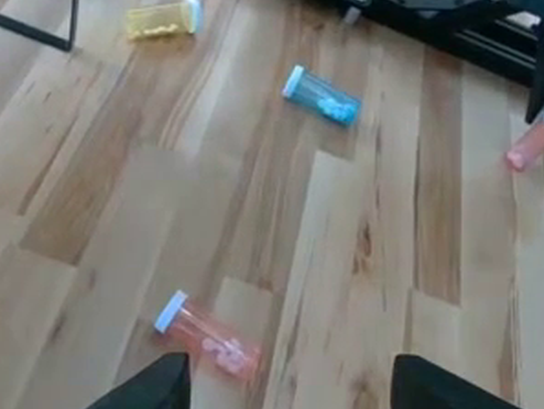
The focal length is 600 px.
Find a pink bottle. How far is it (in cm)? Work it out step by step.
Pixel: (184, 321)
Opposite edges: (166, 308), (254, 374)
Size in the image = sqrt((254 - 166)^2 + (374 - 308)^2) = 110 px
Physical size: about 6.6 cm
Depth = focal length * physical size / size in the image = 600 * 6.6 / 110 = 36.0 cm
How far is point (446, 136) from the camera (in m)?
0.533
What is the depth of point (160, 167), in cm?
41.8
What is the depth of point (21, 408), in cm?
31.0
